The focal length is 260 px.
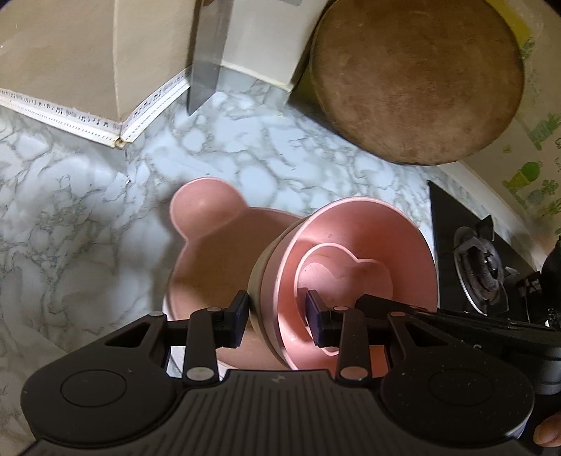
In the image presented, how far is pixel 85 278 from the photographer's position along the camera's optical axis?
22.6cm

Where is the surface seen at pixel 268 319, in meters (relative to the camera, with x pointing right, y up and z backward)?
(-0.004, -0.040, -0.119)

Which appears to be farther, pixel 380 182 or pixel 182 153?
pixel 380 182

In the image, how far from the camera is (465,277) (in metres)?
0.411

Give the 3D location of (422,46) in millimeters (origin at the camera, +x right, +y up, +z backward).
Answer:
(213, 274, -267)

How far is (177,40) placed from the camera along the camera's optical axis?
0.251m

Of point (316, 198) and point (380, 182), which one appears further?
point (380, 182)

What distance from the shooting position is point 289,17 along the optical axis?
299 millimetres

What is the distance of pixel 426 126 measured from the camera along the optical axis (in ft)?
1.283

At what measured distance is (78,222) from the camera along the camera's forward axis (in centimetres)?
24.7

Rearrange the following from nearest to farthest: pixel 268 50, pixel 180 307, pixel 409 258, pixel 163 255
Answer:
pixel 409 258 → pixel 180 307 → pixel 163 255 → pixel 268 50

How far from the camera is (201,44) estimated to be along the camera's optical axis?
0.924 ft

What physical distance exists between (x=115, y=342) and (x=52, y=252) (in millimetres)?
254

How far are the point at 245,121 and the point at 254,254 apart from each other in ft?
0.843

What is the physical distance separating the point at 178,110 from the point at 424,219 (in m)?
0.481

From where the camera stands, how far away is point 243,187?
0.347 meters

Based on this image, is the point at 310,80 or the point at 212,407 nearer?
the point at 212,407

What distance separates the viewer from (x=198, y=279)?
23.1cm

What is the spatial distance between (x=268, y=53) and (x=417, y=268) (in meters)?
0.396

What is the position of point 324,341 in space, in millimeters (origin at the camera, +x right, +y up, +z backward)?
(20, -46, -103)

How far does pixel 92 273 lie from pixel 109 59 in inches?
8.70

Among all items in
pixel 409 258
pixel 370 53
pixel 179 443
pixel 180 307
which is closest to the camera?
pixel 179 443

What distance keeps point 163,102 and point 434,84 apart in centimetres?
41.1
